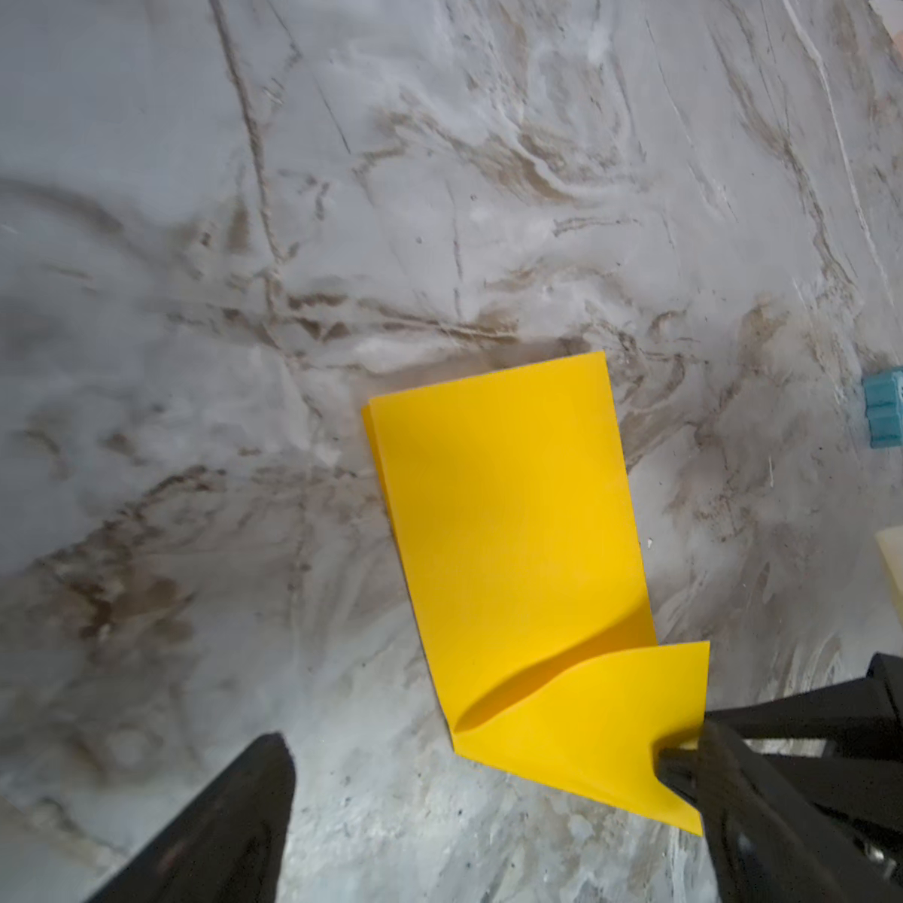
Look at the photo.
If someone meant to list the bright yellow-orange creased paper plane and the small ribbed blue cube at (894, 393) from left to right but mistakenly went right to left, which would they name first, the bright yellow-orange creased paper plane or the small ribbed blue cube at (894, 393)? The small ribbed blue cube.
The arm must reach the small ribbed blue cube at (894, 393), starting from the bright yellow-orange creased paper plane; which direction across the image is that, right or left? Right.
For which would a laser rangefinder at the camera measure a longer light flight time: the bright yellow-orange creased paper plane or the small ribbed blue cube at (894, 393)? The small ribbed blue cube.
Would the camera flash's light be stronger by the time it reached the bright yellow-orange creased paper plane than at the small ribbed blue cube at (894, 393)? Yes.
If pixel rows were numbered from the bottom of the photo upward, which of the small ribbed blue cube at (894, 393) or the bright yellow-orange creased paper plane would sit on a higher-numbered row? The small ribbed blue cube.
